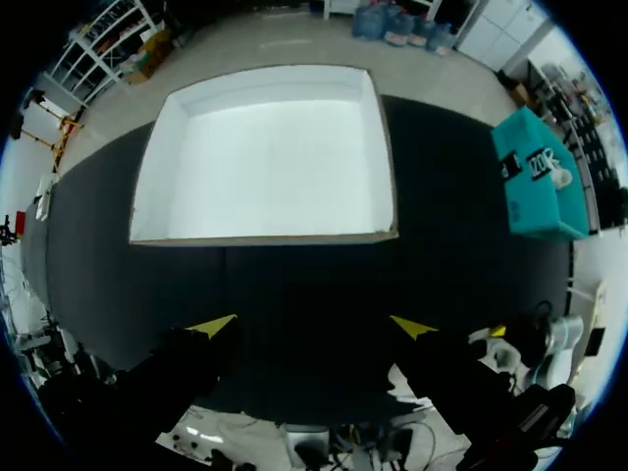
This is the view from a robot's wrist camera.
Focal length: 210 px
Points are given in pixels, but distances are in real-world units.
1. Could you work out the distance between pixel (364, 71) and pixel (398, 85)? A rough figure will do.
Estimated: 14 cm.
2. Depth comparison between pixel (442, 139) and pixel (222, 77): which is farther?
That's pixel (442, 139).
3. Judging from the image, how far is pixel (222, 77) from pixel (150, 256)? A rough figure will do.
roughly 36 cm
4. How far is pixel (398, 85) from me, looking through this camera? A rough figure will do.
Approximately 34 cm.
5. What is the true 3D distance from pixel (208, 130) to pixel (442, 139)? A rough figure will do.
Just about 49 cm.
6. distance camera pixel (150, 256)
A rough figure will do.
About 32 cm from the camera.
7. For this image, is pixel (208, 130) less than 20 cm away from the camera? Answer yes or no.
No.
